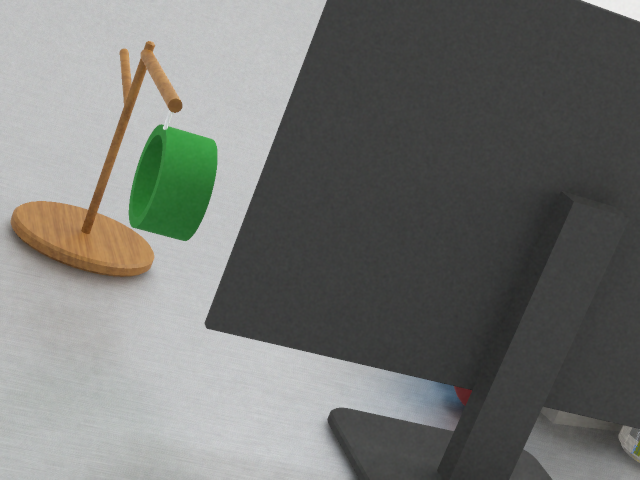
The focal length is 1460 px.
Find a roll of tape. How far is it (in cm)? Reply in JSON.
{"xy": [174, 183], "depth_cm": 125.7}
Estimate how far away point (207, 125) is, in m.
2.151
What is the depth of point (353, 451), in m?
1.246
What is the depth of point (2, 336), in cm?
122.5
